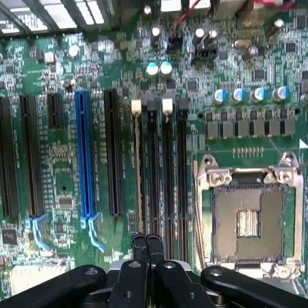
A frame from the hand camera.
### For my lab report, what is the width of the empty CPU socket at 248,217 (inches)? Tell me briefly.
The empty CPU socket at 248,217 measures 2 in across.

